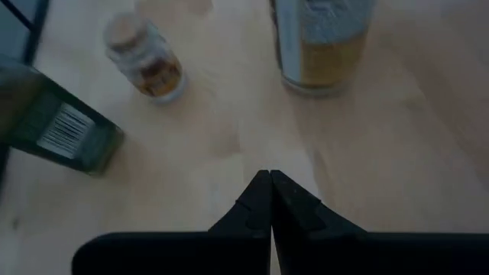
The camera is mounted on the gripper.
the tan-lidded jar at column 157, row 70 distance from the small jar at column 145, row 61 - 0.012 m
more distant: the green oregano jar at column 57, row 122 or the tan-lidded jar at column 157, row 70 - the tan-lidded jar
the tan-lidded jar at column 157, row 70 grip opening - 0.039 m
